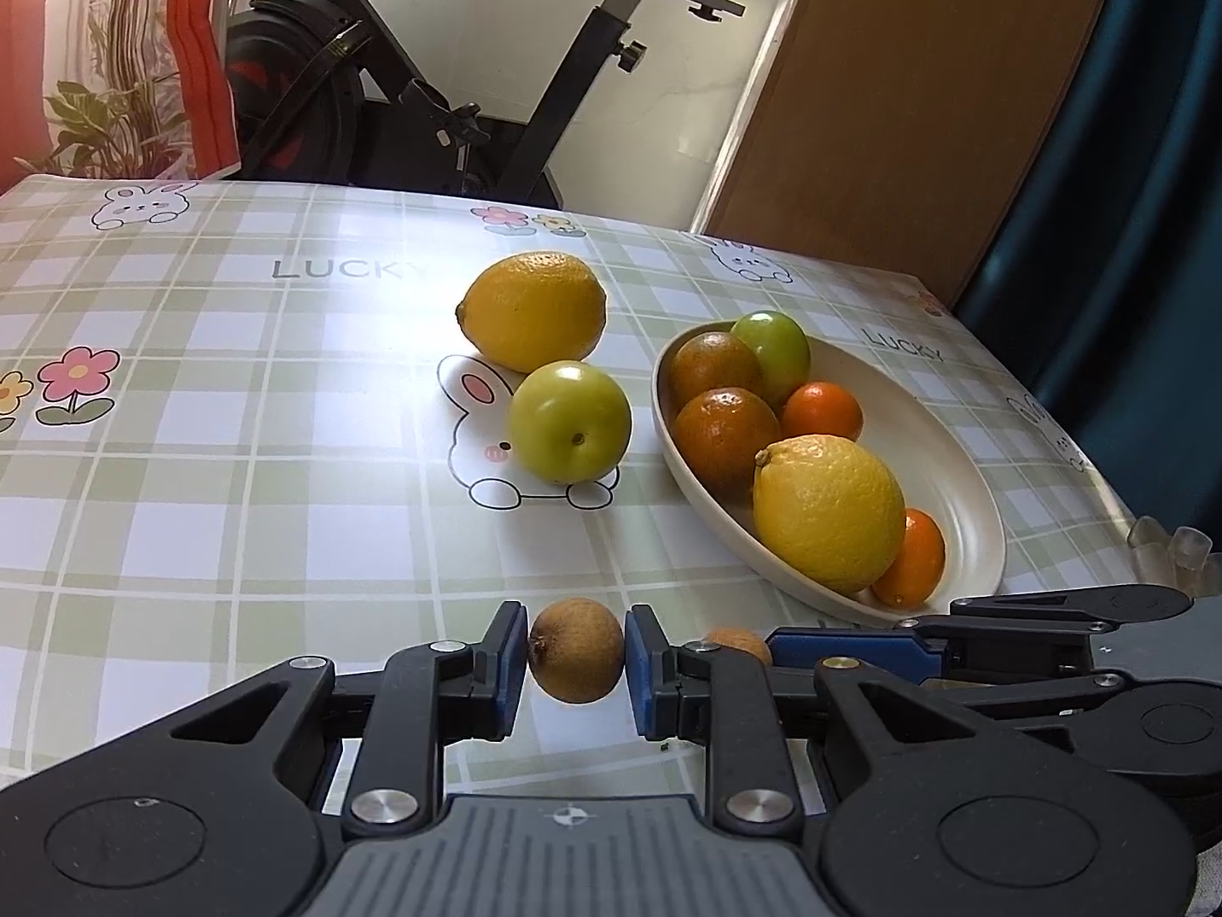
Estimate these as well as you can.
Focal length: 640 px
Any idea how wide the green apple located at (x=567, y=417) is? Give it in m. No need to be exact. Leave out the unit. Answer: 0.04
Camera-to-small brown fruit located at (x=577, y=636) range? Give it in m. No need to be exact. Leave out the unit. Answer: 0.14
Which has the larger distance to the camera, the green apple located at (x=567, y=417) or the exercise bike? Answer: exercise bike
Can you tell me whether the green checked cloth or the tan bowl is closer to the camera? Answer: green checked cloth
